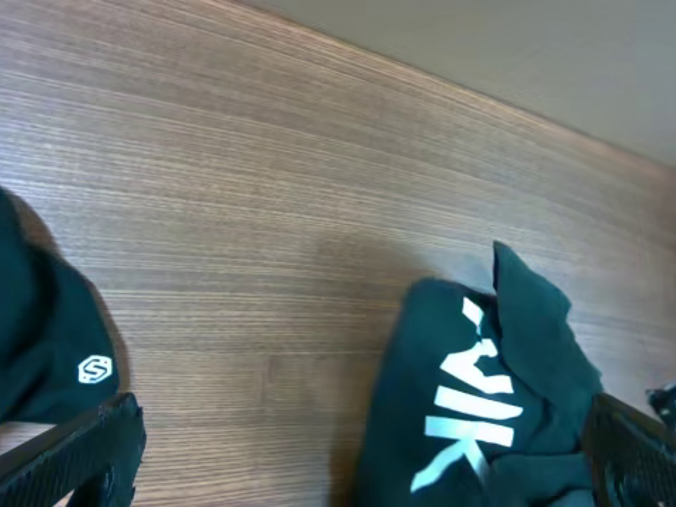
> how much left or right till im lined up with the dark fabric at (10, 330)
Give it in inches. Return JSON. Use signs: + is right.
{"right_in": -7.7}
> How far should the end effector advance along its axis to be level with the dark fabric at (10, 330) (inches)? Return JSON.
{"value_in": 5.3}
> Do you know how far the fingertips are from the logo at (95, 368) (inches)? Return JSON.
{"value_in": 9.7}
